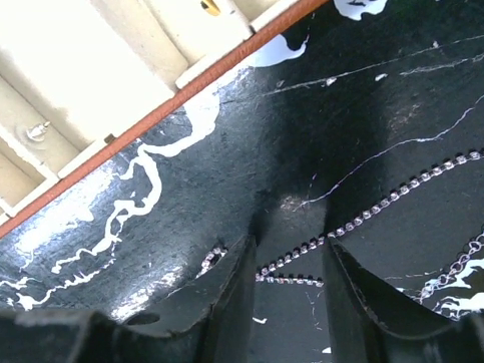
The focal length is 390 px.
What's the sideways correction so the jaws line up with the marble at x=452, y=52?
2 in right
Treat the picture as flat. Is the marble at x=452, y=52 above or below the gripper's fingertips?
Above
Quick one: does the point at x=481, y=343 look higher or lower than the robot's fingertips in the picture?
Lower
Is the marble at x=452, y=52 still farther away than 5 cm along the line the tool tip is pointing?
No
